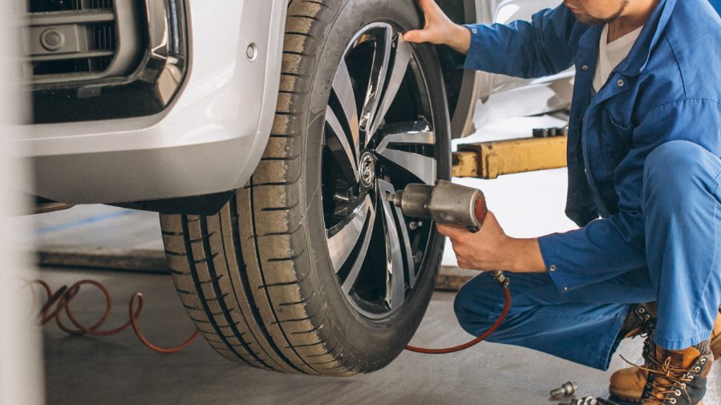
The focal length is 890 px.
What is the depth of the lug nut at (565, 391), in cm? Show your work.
Edges: (549, 398), (577, 387)
Real span ≈ 5.8 cm
Apparent span = √((577 - 549)² + (398 - 387)²) = 30 px
Depth = focal length × real span / apparent span = 890 × 5.8 / 30 = 172.1 cm
